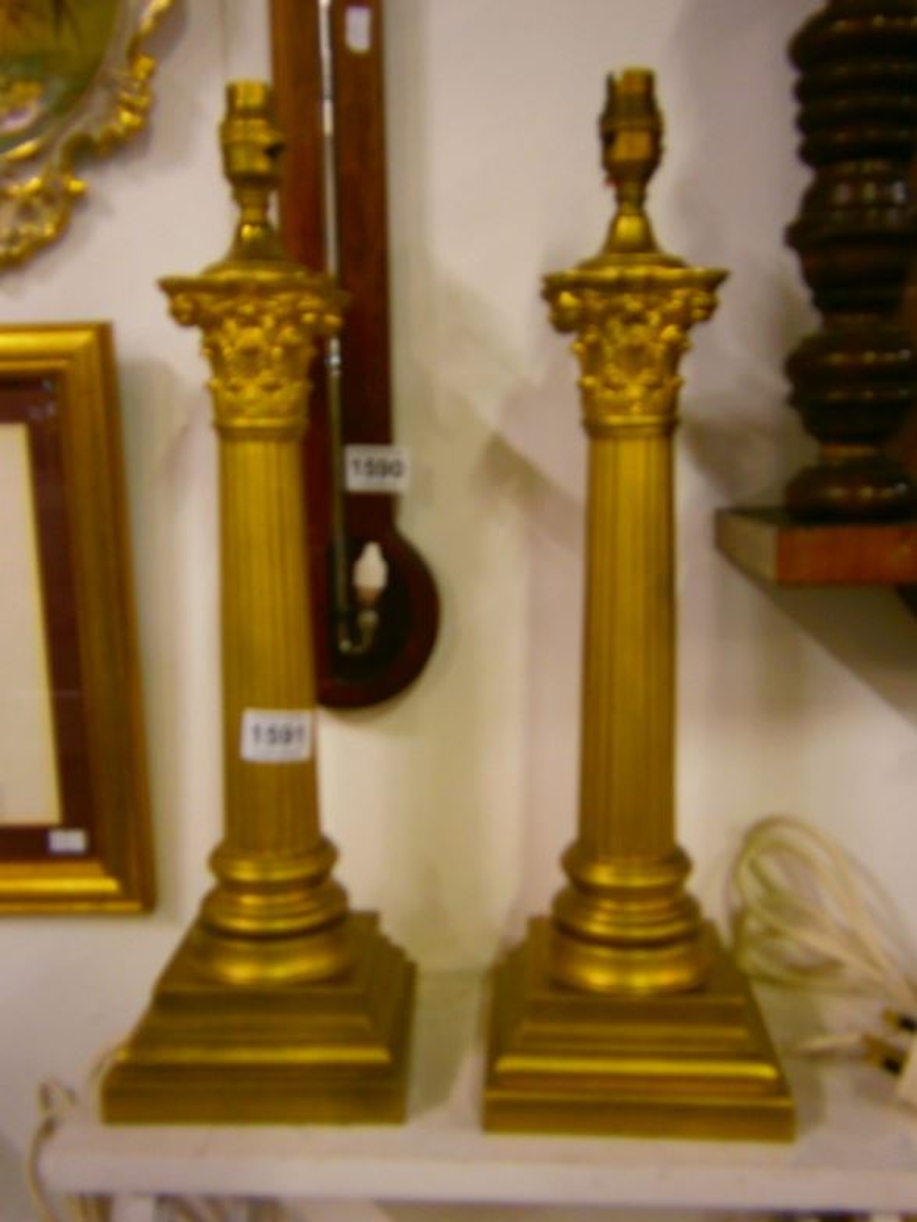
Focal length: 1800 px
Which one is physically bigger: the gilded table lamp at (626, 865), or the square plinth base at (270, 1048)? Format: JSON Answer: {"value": "gilded table lamp"}
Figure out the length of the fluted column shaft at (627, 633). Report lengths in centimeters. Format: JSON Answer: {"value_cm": 35.6}
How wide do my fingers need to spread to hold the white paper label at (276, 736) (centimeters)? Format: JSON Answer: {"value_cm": 3.5}
